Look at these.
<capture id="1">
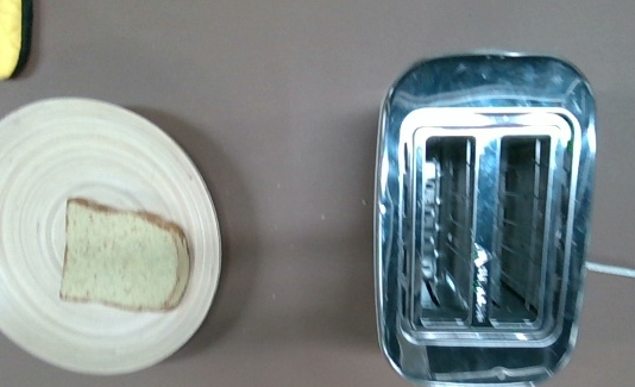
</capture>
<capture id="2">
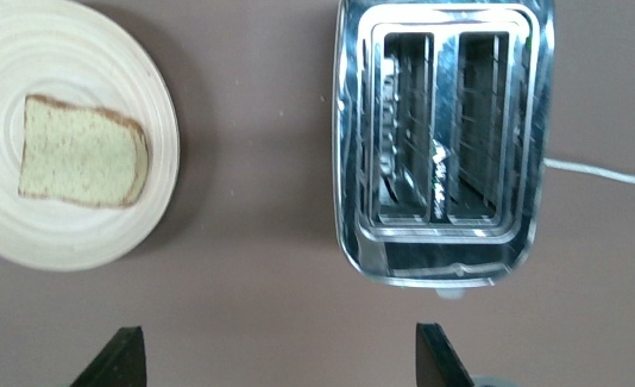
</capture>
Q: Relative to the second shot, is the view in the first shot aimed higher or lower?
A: higher
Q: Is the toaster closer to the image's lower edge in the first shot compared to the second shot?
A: yes
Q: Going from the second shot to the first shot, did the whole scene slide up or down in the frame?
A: down
